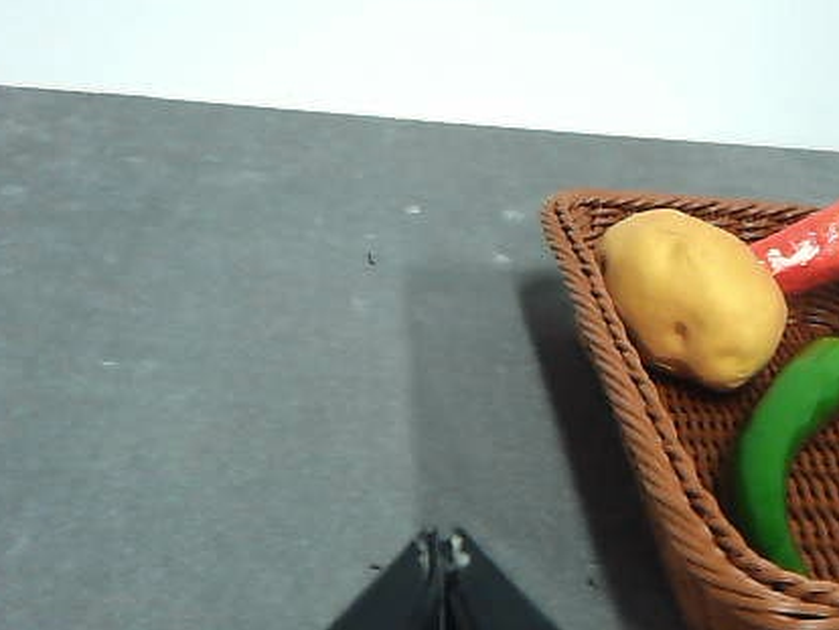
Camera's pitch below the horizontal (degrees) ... 28°
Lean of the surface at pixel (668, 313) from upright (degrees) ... 7°
